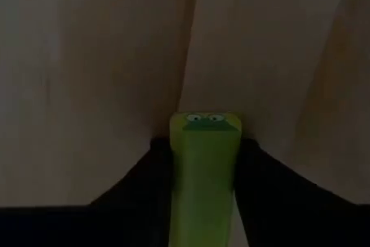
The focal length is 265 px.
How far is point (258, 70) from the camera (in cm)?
9.3
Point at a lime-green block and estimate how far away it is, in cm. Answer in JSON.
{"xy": [202, 172], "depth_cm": 9.1}
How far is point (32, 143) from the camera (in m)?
0.116
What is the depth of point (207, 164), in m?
0.090
